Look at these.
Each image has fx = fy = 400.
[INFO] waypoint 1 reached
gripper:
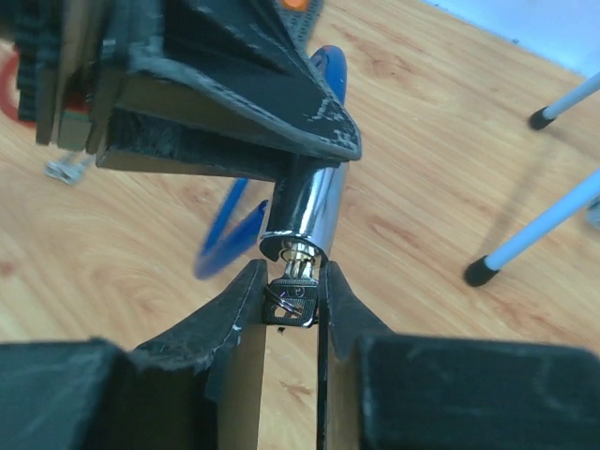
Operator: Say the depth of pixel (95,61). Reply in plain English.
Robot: Pixel (95,61) lies at roughly 90 millimetres from the camera.
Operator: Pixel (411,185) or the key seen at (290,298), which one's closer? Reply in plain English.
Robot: In the depth comparison of the key seen at (290,298) and pixel (411,185), the closer one is the key seen at (290,298).
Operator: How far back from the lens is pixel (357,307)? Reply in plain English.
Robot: Pixel (357,307) lies at roughly 98 millimetres from the camera.
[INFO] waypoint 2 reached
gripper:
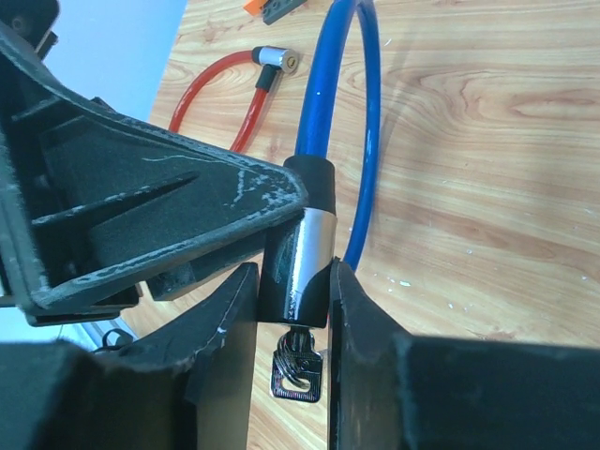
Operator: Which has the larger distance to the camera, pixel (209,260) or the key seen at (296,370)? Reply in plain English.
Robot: Seen from the camera, of pixel (209,260) and the key seen at (296,370) the further one is pixel (209,260).
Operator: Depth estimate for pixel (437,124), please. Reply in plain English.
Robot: The estimated depth of pixel (437,124) from the camera is 317 millimetres.
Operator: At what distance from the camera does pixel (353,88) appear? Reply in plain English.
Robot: The estimated depth of pixel (353,88) from the camera is 379 millimetres.
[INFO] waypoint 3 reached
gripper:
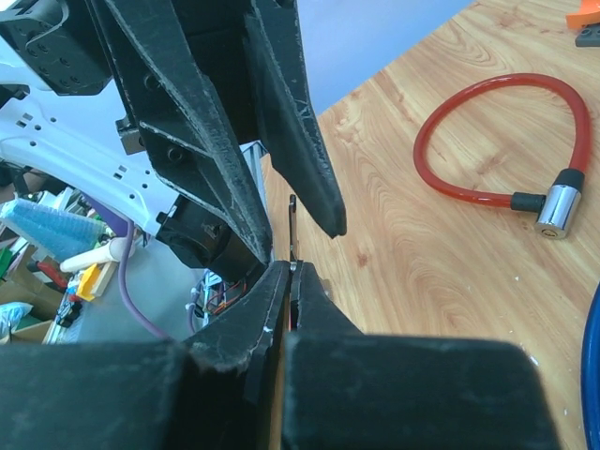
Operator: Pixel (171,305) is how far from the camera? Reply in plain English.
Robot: The camera's distance to pixel (171,305) comes out to 638 millimetres.
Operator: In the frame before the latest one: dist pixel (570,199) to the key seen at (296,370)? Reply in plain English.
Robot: The segment joining pixel (570,199) and the key seen at (296,370) has a length of 217 millimetres.
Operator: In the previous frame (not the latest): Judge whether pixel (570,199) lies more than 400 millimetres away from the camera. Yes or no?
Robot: no
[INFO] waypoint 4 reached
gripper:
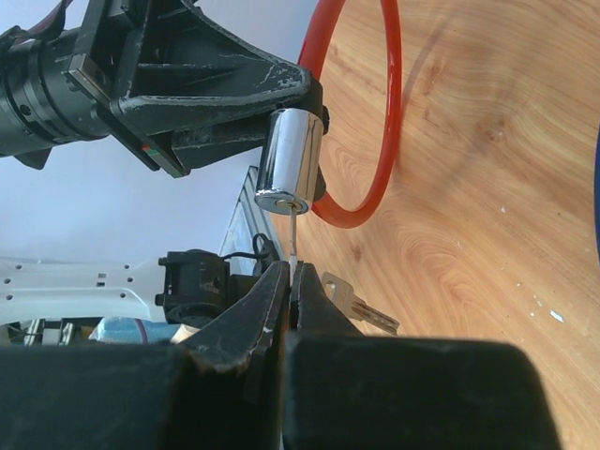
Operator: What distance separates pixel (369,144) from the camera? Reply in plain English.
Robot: By my estimate, pixel (369,144) is 402 millimetres from the camera.
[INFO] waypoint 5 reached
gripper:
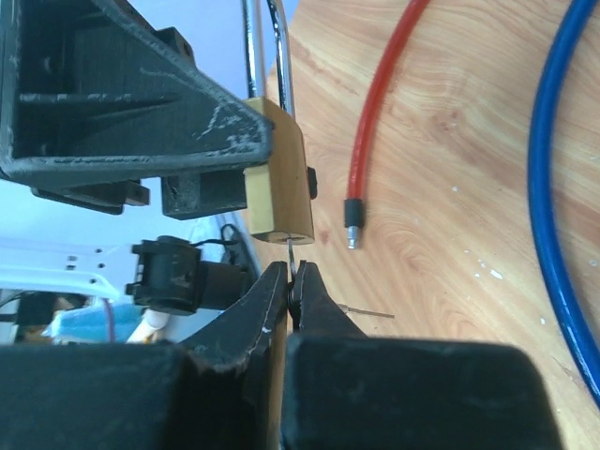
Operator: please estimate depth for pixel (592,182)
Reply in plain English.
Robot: Pixel (592,182) sits 211 millimetres from the camera.
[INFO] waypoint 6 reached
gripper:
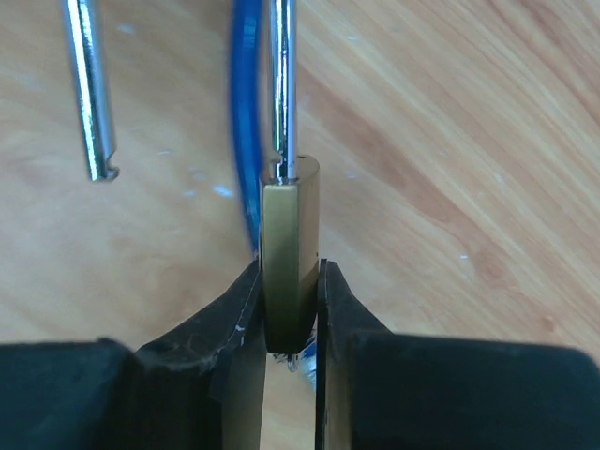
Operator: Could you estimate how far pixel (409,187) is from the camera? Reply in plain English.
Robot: Measured from the camera, pixel (409,187) is 180 millimetres away.
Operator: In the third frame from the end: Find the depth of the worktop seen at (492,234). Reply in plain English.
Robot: The depth at the worktop seen at (492,234) is 253 millimetres.
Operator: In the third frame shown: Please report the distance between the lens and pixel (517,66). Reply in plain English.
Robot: Along the camera's viewing axis, pixel (517,66) is 482 millimetres out.
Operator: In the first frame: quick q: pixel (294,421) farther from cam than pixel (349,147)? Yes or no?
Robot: yes
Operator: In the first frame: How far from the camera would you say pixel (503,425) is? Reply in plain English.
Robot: The depth at pixel (503,425) is 30 millimetres.
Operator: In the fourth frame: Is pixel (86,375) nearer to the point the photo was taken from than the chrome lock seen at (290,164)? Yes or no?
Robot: yes
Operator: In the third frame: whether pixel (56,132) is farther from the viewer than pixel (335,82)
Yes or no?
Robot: no
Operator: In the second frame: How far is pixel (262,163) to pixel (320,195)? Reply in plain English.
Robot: distance from pixel (262,163) to pixel (320,195) is roughly 25 millimetres
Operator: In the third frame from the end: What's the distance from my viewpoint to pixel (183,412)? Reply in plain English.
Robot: The z-distance from the camera to pixel (183,412) is 38 millimetres.
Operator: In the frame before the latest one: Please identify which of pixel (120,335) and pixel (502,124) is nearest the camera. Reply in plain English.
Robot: For pixel (120,335) versus pixel (502,124), closer to the camera is pixel (502,124).
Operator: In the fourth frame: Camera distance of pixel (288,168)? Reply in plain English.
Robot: The camera sees pixel (288,168) at a depth of 158 millimetres.
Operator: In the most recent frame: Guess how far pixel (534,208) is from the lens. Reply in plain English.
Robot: From where the picture was taken, pixel (534,208) is about 195 millimetres away.
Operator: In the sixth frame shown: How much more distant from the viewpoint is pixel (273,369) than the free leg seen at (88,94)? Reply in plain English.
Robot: Pixel (273,369) is farther from the camera than the free leg seen at (88,94) by 28 millimetres.
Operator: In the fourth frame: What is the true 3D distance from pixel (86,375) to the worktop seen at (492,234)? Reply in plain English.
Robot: The direct distance between pixel (86,375) and the worktop seen at (492,234) works out to 261 millimetres.
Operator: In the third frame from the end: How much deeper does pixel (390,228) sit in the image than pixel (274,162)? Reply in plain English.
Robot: Taking pixel (274,162) as the reference, pixel (390,228) is farther away by 189 millimetres.
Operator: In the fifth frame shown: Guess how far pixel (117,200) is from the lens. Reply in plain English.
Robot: Pixel (117,200) has a depth from the camera of 175 millimetres.
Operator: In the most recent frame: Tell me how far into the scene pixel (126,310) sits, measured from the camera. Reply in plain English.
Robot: The z-distance from the camera to pixel (126,310) is 161 millimetres.
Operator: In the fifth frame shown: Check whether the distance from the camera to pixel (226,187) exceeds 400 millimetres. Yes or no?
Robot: no
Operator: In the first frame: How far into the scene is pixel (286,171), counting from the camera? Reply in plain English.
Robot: The estimated depth of pixel (286,171) from the camera is 145 millimetres.
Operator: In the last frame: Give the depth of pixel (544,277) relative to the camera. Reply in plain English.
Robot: In camera coordinates, pixel (544,277) has a depth of 200 millimetres.
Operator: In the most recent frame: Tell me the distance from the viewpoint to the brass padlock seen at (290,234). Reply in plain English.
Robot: The depth of the brass padlock seen at (290,234) is 108 millimetres.
